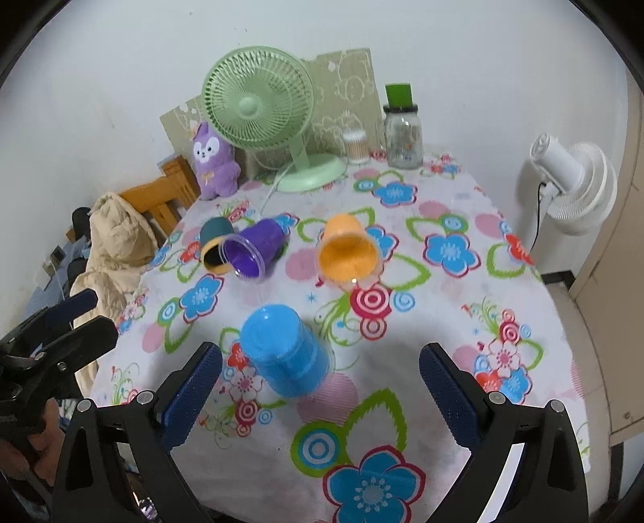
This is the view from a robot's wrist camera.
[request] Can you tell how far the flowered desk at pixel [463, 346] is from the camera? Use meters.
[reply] 0.214 meters
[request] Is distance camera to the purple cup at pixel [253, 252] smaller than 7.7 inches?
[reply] no
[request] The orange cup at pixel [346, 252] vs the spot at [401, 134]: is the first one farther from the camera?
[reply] no
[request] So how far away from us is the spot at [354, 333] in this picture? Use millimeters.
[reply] 259 millimeters
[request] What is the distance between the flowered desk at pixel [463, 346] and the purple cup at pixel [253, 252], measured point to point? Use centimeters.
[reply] 26.7 centimeters
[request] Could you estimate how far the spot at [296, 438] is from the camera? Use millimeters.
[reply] 194 millimeters
